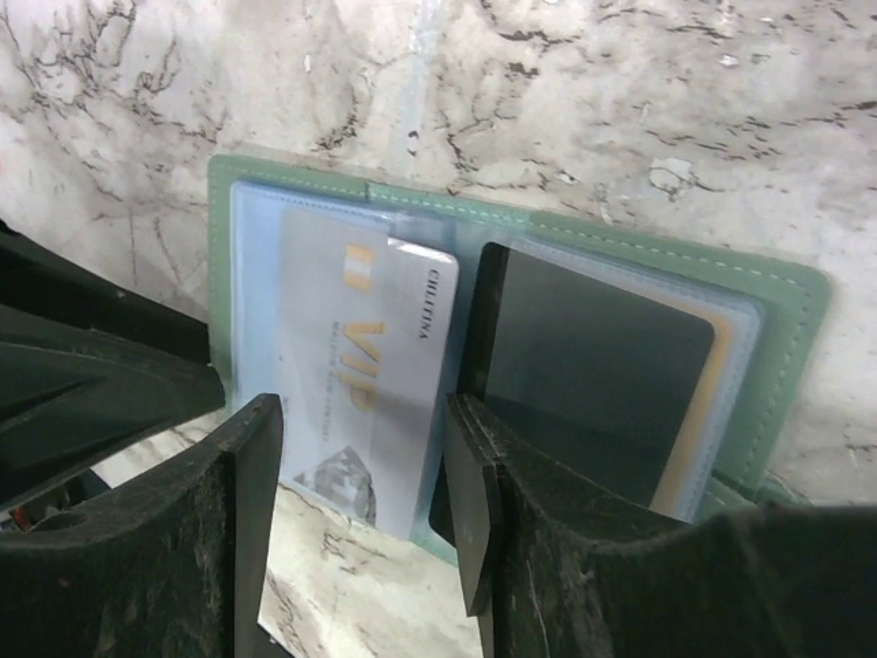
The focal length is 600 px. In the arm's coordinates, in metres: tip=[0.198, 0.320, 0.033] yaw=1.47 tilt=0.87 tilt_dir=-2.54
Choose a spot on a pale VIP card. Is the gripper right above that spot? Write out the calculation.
Pale VIP card: pixel (369, 284)
Spot straight below the gripper: (393, 393)
Offset right in the image ≈ -0.007 m
Offset up in the image ≈ 0.028 m
Image right, in the arm's axes = (cos(yaw), sin(yaw)) = (cos(1.47), sin(1.47)) = (0.101, 0.995)
Image up, in the arm's axes = (-sin(yaw), cos(yaw)) = (-0.995, 0.101)
Move = offset right × image right + offset up × image up = -0.007 × (0.101, 0.995) + 0.028 × (-0.995, 0.101) = (-0.029, -0.004) m
Goal = tip + move = (0.198, 0.320) + (-0.029, -0.004) = (0.169, 0.316) m
Length of the move = √((-0.029)² + (-0.004)²) = 0.029 m
Lined up (within 0.02 m)? 0.029 ≥ 0.02, so no
